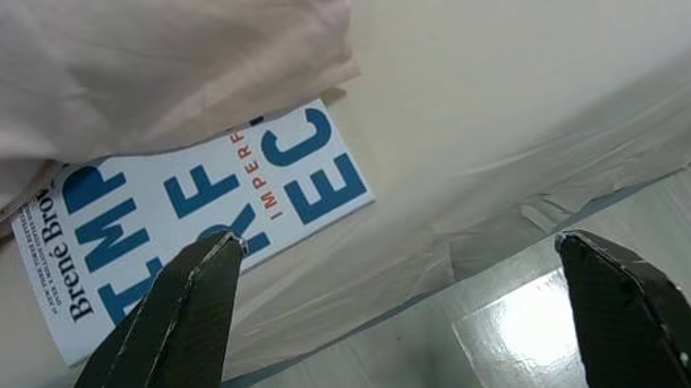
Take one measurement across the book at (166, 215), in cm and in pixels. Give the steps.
Actual size ≈ 21.1 cm
Endpoints: (33, 287), (335, 124)
Size in pixels = √((335 - 33)² + (287 - 124)²) = 343 px
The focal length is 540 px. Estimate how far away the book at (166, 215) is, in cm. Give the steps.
Distance = focal length · actual size / size in pixels = 540 · 21.1 / 343 = 33.2 cm
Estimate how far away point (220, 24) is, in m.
0.276
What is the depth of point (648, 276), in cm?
8.4
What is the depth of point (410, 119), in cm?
34.9
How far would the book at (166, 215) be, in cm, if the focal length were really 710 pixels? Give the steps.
Distance = focal length · actual size / size in pixels = 710 · 21.1 / 343 = 43.7 cm
